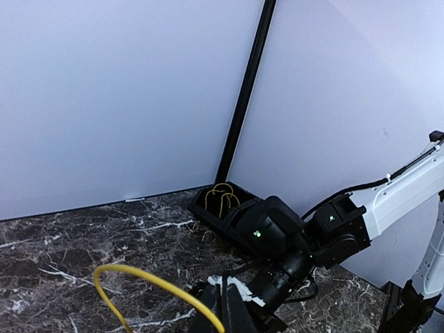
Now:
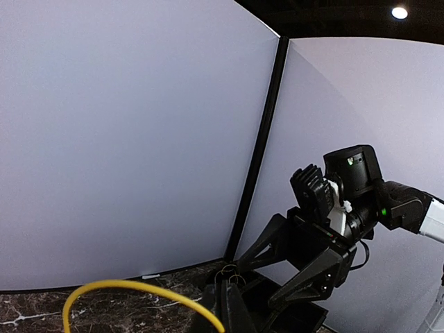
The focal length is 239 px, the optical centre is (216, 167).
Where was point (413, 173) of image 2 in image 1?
[417, 92]
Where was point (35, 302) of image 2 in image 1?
[6, 230]
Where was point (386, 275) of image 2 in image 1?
hidden
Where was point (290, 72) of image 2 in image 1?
out of view
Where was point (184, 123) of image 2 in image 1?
[174, 27]
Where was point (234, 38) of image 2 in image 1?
out of view
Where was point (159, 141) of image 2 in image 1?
[146, 43]
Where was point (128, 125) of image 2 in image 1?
[113, 23]
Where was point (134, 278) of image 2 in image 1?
[116, 202]
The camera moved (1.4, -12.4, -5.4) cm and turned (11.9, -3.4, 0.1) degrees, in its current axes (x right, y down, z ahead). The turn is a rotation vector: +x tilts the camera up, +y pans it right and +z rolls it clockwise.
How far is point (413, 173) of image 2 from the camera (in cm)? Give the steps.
Same point in image 1: (417, 92)
Lens distortion: too large to triangulate
Estimated depth ≈ 51.2 cm
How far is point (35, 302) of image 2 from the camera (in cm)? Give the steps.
Same point in image 1: (6, 230)
Lens distortion: too large to triangulate
Estimated depth ≈ 41.1 cm
